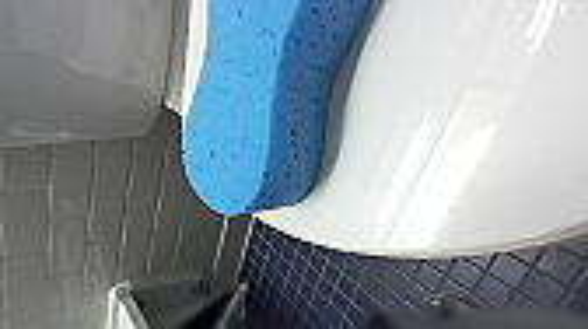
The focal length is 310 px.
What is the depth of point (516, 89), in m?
0.148
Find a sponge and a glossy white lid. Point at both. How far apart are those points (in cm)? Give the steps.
Sponge: at (281, 40), depth ~ 18.9 cm
Glossy white lid: at (453, 180), depth ~ 16.9 cm
Gap across the image ~ 12.8 cm
Depth gap = 18.9 - 16.9 = 2.0 cm
Total distance = sqrt(gap across the image**2 + depth gap**2) = sqrt(12.8**2 + 2.0**2) = 13.0 cm
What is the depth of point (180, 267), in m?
0.947
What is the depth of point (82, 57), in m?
0.385
